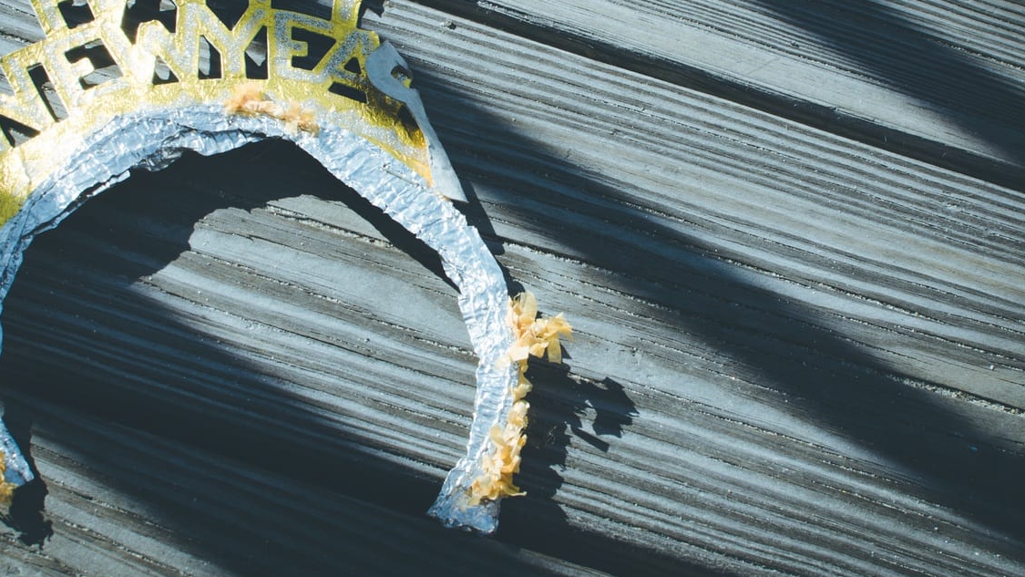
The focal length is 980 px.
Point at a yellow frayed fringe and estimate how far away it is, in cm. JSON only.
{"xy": [518, 413], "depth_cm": 24.4}
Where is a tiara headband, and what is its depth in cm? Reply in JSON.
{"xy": [213, 103], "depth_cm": 25.2}
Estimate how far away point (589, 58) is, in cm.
27.4
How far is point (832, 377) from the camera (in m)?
0.258
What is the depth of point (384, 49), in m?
0.259
